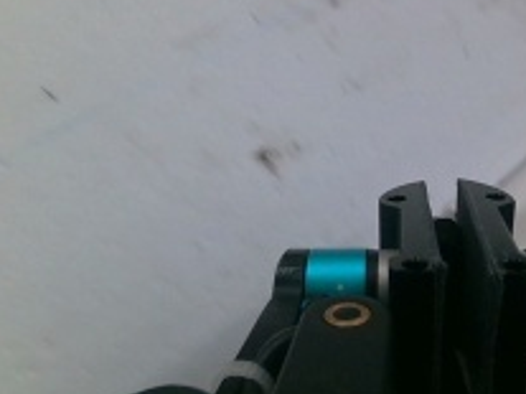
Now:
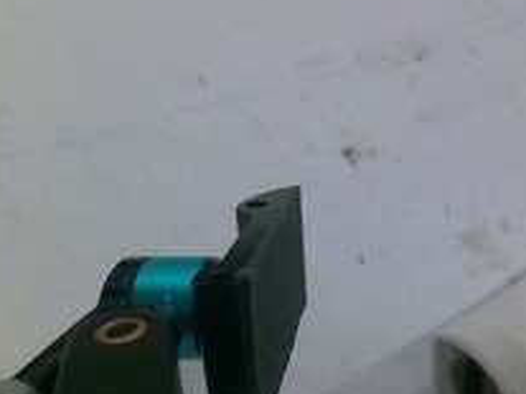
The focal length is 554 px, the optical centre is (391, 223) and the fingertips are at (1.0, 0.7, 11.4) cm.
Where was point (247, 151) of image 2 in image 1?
[127, 183]
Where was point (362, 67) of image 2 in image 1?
[263, 29]
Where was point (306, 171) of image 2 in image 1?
[212, 195]
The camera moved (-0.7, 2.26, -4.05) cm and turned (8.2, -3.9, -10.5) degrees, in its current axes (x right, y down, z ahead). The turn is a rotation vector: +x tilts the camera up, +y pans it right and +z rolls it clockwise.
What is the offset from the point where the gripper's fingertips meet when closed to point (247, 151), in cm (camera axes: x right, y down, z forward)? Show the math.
In image 1: (127, 183)
Lens distortion: small
With the camera's turn undone = (127, 183) rotated by (-8.2, 3.9, 10.5) degrees = (177, 220)
Parallax in x = 177 - 247 = -70 px
Pixels from centre = 177 - 391 = -214 px
Depth = (focal length * move right - pixels from centre * move ahead) / parallax = (554 * (-0.7) - (-214) * (-4.05)) / (-70) = (-387.8 - 866.7) / (-70) = -1254.5 / (-70) = 17.9 cm
Right of the camera = (x - centre x) * depth / focal length = (247 - 391) * 17.9 / 554 = -4.7 cm
Down from the camera = (y - centre y) * depth / focal length = (151 - 223) * 17.9 / 554 = -2.3 cm
From the fingertips = (right, down, depth) - fingertips = (-4.7, -2.3, 17.9) - (1.0, 0.7, 11.4) = (-5.7, -3.0, 6.5) cm
Is that point where the fingertips would close? no
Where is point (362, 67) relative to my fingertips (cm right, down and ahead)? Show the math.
In image 1: (263, 29)
Lens distortion: small
With the camera's turn undone = (263, 29) rotated by (-8.2, 3.9, 10.5) degrees = (335, 100)
Parallax in y = 100 - 67 = 33 px
Pixels from centre = 100 - 223 = -123 px
Depth = (focal length * move down - pixels from centre * move ahead) / parallax = (554 * 2.26 - (-123) * (-4.05)) / 33 = (1252.04 - 498.15) / 33 = 753.89 / 33 = 22.8 cm
Right of the camera = (x - centre x) * depth / focal length = (362 - 391) * 22.8 / 554 = -1.2 cm
Down from the camera = (y - centre y) * depth / focal length = (67 - 223) * 22.8 / 554 = -6.4 cm
From the fingertips = (right, down, depth) - fingertips = (-1.2, -6.4, 22.8) - (1.0, 0.7, 11.4) = (-2.2, -7.1, 11.4) cm
Is that point where the fingertips would close? no
